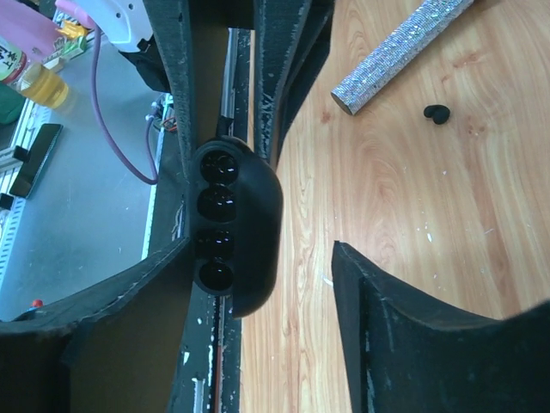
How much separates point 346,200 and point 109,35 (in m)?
0.34

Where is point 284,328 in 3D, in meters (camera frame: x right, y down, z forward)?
(0.010, 0.130, 0.394)

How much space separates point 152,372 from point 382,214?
327 millimetres

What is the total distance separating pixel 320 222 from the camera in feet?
1.37

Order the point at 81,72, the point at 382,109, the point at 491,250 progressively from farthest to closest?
the point at 81,72, the point at 382,109, the point at 491,250

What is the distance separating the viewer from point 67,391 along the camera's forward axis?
62 mm

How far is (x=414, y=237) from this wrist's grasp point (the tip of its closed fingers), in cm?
26.1

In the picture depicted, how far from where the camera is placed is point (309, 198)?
436 millimetres

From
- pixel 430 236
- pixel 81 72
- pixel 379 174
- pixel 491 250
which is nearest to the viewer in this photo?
pixel 491 250

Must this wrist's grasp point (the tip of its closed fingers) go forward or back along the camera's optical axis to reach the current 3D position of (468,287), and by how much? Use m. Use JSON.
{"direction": "forward", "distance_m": 0.180}

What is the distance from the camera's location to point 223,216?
13.5cm

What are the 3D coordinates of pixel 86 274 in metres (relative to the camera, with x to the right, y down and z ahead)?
(-0.288, 0.105, 0.563)

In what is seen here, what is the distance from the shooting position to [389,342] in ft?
0.23

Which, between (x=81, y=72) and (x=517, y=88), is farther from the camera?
(x=81, y=72)

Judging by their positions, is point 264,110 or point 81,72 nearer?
point 264,110

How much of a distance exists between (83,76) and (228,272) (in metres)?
0.83

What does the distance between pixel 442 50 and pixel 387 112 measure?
0.10 metres

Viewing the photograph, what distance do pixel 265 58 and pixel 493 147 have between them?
325 millimetres

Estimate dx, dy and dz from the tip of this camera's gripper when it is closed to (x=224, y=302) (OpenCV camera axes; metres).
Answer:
(-0.056, 0.100, 0.301)

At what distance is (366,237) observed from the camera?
0.39m

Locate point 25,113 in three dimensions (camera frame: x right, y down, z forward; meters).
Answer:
(-0.591, -0.221, 0.867)

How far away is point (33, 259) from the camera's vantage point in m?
0.64

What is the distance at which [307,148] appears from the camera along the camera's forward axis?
1.522 feet

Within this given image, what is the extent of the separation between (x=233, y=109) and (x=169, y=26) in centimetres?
43.7

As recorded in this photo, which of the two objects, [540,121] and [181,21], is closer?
[181,21]

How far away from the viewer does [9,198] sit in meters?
0.74

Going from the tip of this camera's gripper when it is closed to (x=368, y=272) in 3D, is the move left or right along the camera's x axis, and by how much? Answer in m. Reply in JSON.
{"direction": "right", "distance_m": 0.032}
